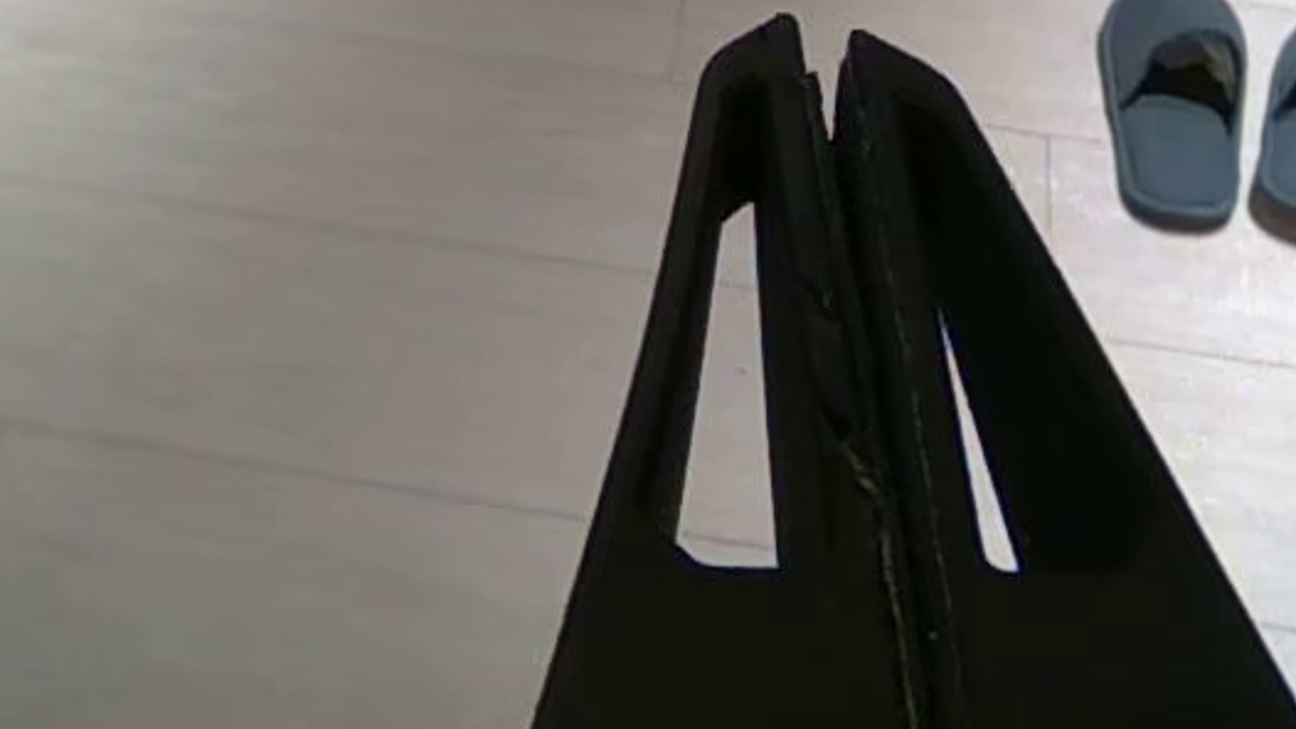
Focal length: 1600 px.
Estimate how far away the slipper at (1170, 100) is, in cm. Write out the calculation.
Real size: about 9.6 cm
Edge pixels: (1107, 100), (1240, 100)
Size in pixels = 1240 - 1107 = 133 px
Depth = focal length * real size / size in pixels = 1600 * 9.6 / 133 = 115.5 cm
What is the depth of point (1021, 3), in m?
1.28
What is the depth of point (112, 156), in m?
1.09
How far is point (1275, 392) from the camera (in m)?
0.99
